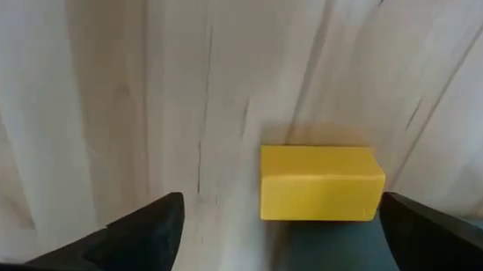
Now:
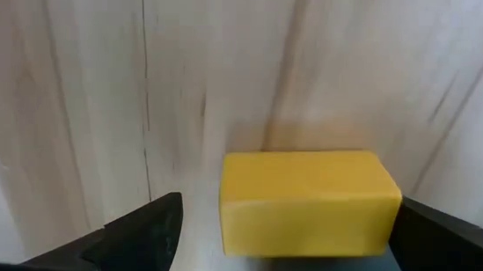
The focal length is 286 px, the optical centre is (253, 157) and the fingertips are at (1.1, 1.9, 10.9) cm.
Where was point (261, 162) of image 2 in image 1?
[286, 151]
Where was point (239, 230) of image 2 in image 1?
[273, 198]
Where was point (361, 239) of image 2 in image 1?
[356, 209]
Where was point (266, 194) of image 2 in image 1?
[293, 173]
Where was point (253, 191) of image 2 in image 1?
[283, 171]
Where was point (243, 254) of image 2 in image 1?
[273, 218]
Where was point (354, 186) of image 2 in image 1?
[352, 170]
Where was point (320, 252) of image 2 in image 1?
[327, 216]
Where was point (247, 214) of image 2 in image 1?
[277, 186]
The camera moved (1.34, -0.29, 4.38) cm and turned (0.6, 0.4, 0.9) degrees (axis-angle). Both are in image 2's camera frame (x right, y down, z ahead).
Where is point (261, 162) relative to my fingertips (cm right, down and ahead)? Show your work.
Match in image 1: (286, 151)
Lens distortion: small
With the camera's turn undone = (286, 151) rotated by (-0.6, -0.4, -0.9) degrees = (284, 153)
Shift in x = 284 - 261 = 23 px
Pixels from centre = 284 - 253 = 31 px
Depth = (focal length · move right - pixels from centre · move ahead) / shift = (286 · 1.34 - 31 · 4.38) / 23 = (383.24 - 135.78) / 23 = 247.46 / 23 = 10.8 cm
Right of the camera = (x - centre x) · depth / focal length = (261 - 253) · 10.8 / 286 = 0.3 cm
Down from the camera = (y - centre y) · depth / focal length = (162 - 157) · 10.8 / 286 = 0.2 cm
From the fingertips = (right, down, depth) - fingertips = (0.3, 0.2, 10.8) - (1.1, 1.9, 10.9) = (-0.8, -1.7, -0.1) cm
Between the fingers? maybe
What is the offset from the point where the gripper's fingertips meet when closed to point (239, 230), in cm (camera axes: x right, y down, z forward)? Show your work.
Match in image 1: (273, 198)
Lens distortion: small
With the camera's turn undone = (273, 198) rotated by (-0.6, -0.4, -0.9) degrees = (272, 201)
Shift in x = 272 - 239 = 33 px
Pixels from centre = 272 - 253 = 19 px
Depth = (focal length · move right - pixels from centre · move ahead) / shift = (286 · 1.34 - 19 · 4.38) / 33 = (383.24 - 83.22) / 33 = 300.02 / 33 = 9.1 cm
Right of the camera = (x - centre x) · depth / focal length = (239 - 253) · 9.1 / 286 = -0.4 cm
Down from the camera = (y - centre y) · depth / focal length = (230 - 157) · 9.1 / 286 = 2.3 cm
From the fingertips = (right, down, depth) - fingertips = (-0.4, 2.3, 9.1) - (1.1, 1.9, 10.9) = (-1.5, 0.4, -1.8) cm
Between the fingers? yes
